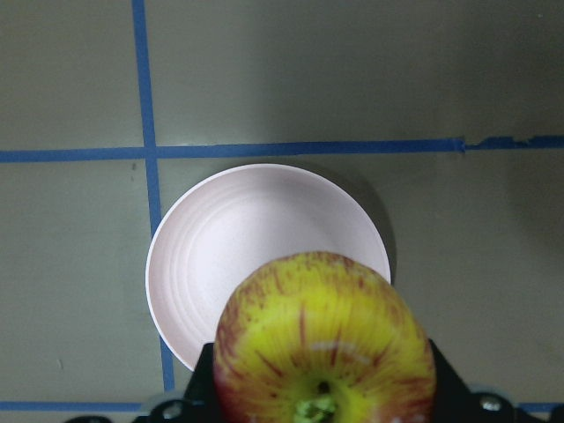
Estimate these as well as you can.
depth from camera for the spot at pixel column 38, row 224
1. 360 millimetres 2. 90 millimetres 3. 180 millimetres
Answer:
1. 360 millimetres
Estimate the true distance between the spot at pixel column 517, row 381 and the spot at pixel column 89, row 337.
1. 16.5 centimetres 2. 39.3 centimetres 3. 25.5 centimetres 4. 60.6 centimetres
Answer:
2. 39.3 centimetres
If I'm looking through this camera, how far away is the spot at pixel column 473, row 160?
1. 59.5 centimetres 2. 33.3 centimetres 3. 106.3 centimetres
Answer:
2. 33.3 centimetres
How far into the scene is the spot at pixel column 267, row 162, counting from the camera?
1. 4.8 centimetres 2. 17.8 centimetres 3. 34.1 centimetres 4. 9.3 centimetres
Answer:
3. 34.1 centimetres
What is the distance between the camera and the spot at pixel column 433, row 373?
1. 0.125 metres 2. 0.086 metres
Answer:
1. 0.125 metres
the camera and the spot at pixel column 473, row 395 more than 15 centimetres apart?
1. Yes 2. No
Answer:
2. No
